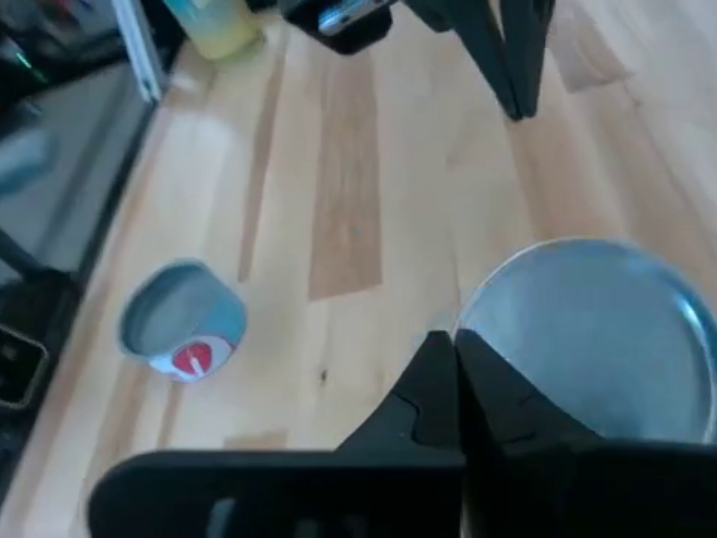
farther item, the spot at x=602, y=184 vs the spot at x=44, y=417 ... the spot at x=44, y=417
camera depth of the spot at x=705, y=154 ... 241 mm
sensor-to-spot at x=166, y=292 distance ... 302 mm
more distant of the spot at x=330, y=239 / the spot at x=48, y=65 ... the spot at x=48, y=65
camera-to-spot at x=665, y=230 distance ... 227 mm
